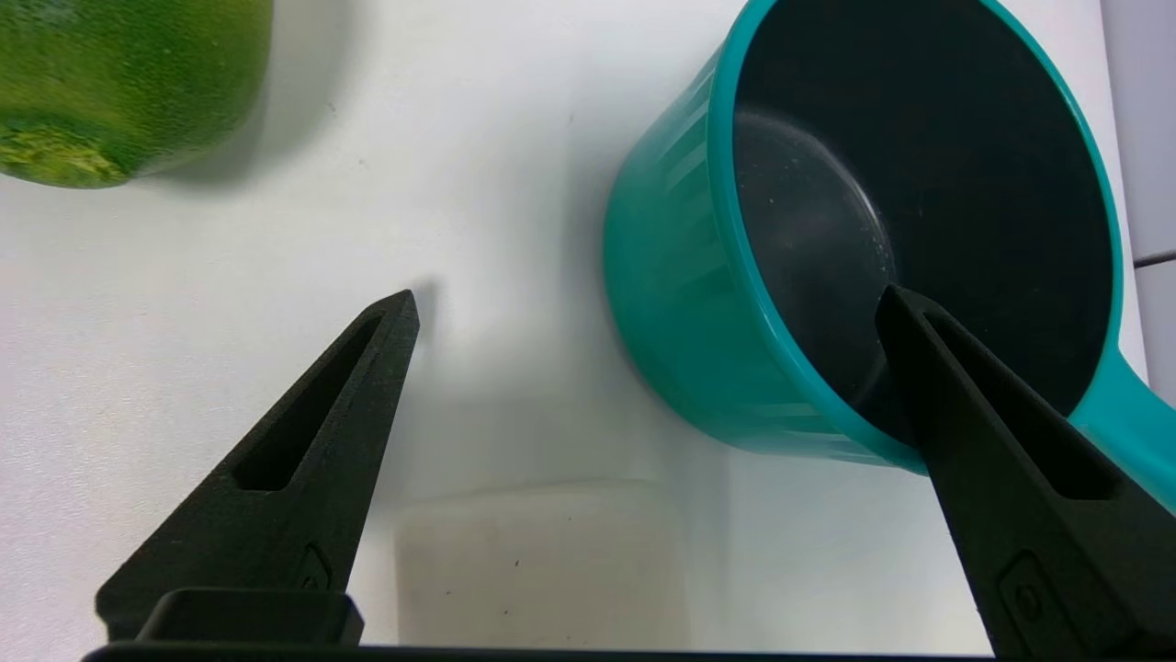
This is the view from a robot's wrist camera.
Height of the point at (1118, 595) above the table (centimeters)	10.7
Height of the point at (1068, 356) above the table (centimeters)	5.7
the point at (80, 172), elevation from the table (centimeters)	3.5
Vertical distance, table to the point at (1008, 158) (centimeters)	4.5
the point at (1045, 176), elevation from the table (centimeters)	5.2
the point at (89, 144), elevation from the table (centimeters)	3.9
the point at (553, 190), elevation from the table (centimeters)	0.0
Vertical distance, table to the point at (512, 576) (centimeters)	2.5
